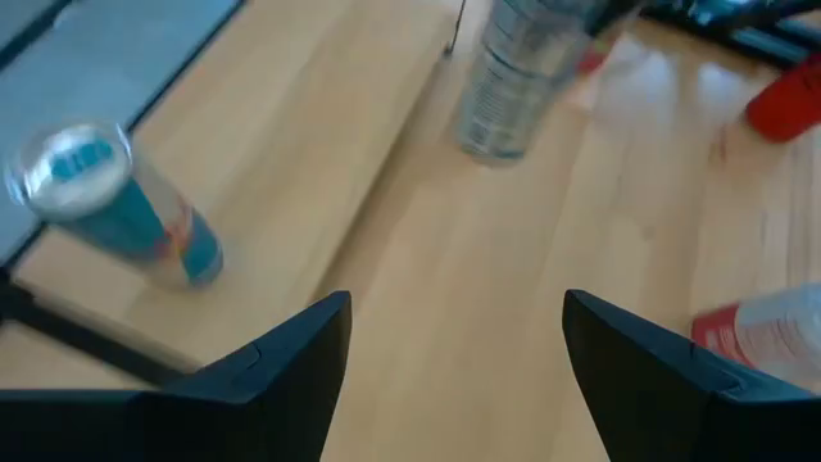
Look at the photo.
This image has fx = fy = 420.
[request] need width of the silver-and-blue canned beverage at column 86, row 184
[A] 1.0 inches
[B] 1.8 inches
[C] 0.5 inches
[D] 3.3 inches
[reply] B
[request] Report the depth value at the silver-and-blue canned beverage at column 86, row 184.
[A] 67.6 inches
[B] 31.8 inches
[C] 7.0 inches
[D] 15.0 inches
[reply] C
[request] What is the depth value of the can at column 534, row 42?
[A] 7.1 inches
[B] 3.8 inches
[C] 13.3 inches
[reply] A
